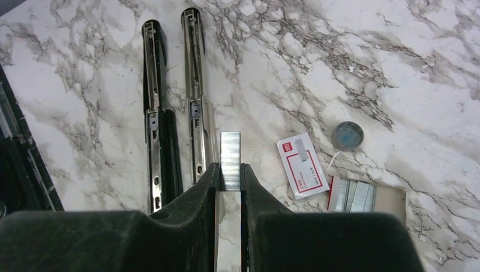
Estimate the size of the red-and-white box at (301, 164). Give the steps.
Real size ~ 6.7 cm
Endpoints: (292, 137), (312, 194)
Size in pixels = sqrt((312 - 292)**2 + (194 - 137)**2) = 60 px
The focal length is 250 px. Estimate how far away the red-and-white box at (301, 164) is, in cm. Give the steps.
Distance from the camera = focal length * real size / size in pixels = 250 * 6.7 / 60 = 27.9 cm
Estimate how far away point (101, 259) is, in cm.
3.0
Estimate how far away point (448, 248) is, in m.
0.242
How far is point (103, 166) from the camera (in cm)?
31.7
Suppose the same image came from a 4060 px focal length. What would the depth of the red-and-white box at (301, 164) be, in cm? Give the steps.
Distance from the camera = focal length * real size / size in pixels = 4060 * 6.7 / 60 = 453.4 cm
